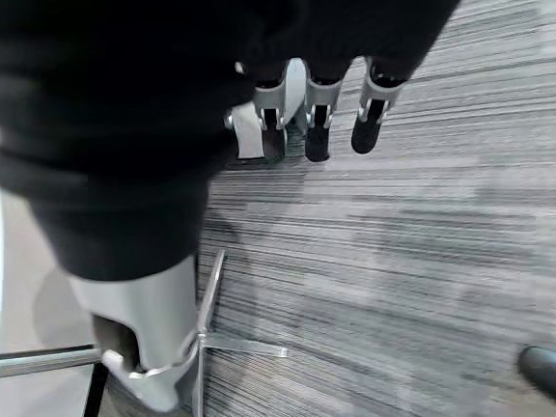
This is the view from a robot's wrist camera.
(1) How far is the spot at pixel <264, 345> from where the picture was taken?
A: 3296 mm
B: 1951 mm
C: 683 mm
D: 1155 mm
Solution: C
(2) How far is the spot at pixel <51, 183> from where the picture was taken?
A: 81 mm
B: 44 mm
Solution: B
(3) How far is the spot at pixel <462, 119> from where the picture was taken?
A: 847 mm
B: 601 mm
Solution: B
